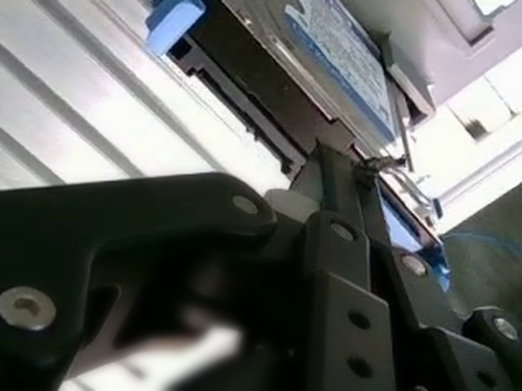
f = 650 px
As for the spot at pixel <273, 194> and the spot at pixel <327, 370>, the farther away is the spot at pixel <273, 194>.
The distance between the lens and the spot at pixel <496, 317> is 0.117 m.
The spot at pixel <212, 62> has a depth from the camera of 0.176 m.
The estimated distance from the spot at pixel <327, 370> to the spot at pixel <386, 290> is 0.041 m.
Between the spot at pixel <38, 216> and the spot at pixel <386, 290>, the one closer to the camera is the spot at pixel <38, 216>.
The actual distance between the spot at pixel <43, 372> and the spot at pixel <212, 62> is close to 0.120 m.
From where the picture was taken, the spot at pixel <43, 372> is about 0.070 m away.
